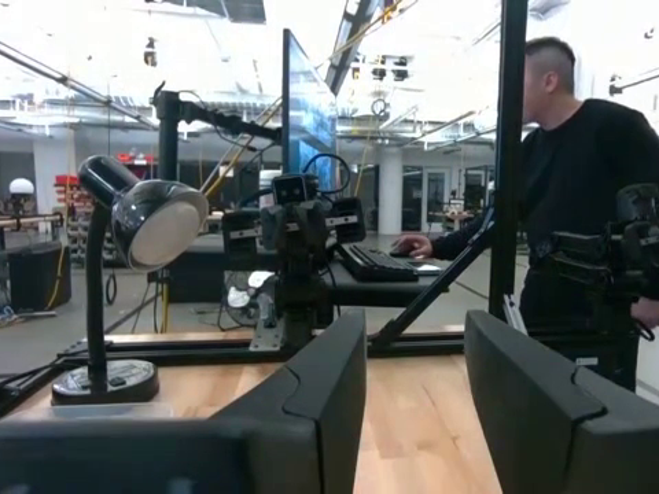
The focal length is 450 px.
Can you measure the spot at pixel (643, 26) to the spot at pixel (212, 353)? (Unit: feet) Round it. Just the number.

13

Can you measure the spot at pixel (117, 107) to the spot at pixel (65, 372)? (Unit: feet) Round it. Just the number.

14

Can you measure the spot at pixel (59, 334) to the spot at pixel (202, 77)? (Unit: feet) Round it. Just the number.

8

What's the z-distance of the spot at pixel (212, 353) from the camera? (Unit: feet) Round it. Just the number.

2

